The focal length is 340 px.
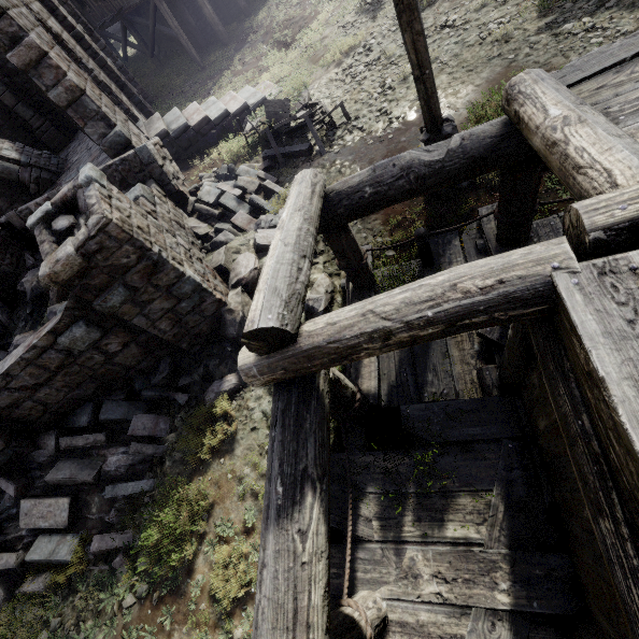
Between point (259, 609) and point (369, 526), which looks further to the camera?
point (369, 526)

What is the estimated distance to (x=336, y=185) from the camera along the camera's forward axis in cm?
419

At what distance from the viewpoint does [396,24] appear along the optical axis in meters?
11.2

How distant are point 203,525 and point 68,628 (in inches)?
97.5

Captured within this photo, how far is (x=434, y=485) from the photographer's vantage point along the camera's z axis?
4216mm

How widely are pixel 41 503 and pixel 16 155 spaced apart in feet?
52.3

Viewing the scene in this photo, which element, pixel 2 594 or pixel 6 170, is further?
pixel 6 170

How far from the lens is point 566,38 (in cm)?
727

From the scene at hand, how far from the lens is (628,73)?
259 centimetres

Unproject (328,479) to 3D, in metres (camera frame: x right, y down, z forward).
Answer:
(0.07, 1.31, 2.86)

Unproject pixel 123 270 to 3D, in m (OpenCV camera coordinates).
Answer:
(-2.97, -0.74, 5.14)

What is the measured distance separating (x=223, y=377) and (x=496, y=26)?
10.7 meters

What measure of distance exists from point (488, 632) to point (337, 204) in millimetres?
4700

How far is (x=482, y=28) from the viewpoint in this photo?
886 centimetres

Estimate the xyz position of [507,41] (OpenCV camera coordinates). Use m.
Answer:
(4.50, -6.68, 8.15)

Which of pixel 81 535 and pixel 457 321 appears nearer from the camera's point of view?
pixel 457 321

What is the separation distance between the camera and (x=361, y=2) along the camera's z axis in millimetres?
13449

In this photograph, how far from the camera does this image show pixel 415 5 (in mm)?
4458

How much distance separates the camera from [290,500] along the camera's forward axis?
261 cm

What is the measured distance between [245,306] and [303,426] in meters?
4.09

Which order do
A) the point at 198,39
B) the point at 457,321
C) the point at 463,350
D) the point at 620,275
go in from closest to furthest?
the point at 620,275 → the point at 457,321 → the point at 463,350 → the point at 198,39

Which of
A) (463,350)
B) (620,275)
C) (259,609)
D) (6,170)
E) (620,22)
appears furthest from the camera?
(6,170)

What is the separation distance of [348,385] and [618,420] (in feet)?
9.24
